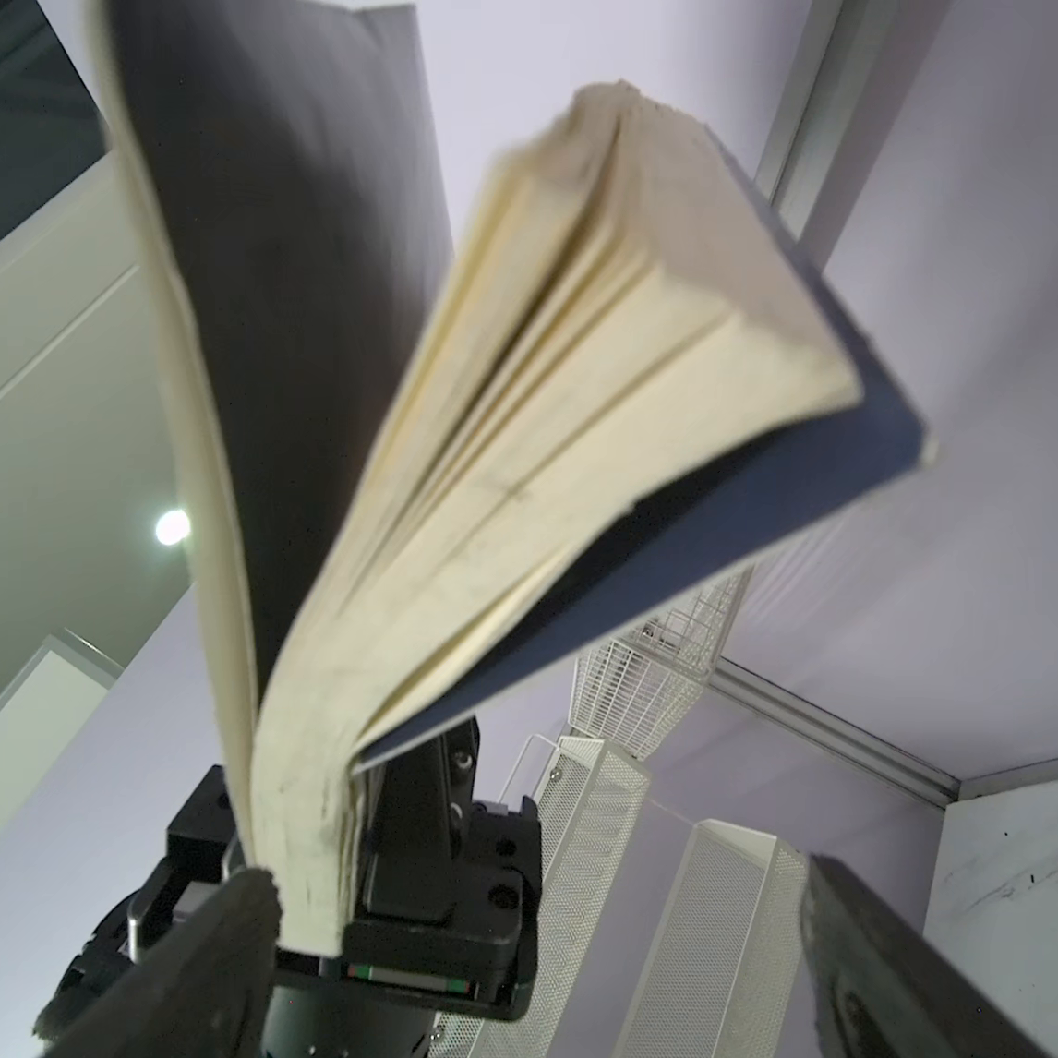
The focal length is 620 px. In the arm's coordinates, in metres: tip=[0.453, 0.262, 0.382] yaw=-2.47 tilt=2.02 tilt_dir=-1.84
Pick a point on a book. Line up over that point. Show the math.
Book: at (457, 436)
Where the gripper would land: (523, 892)
Offset right in the picture ≈ 0.026 m (measured parallel to the ground, though from here the point appears left of the landing spot)
Offset up in the picture ≈ -0.059 m (measured parallel to the ground, though from here the point appears above the landing spot)
Picture right, in the arm's axes = (cos(yaw), sin(yaw)) = (cos(-2.47), sin(-2.47)) = (-0.783, -0.622)
Picture up, in the arm's axes = (-sin(yaw), cos(yaw)) = (0.622, -0.783)
Move = offset right · picture right + offset up · picture up = 0.026 · (-0.783, -0.622) + (-0.059) · (0.622, -0.783) = (-0.057, 0.030) m
Target = tip + move = (0.453, 0.262) + (-0.057, 0.030) = (0.396, 0.292) m
Distance to move = √((-0.057)² + 0.030²) = 0.064 m
Lined up already (within 0.02 m)? 0.064 ≥ 0.02, so no
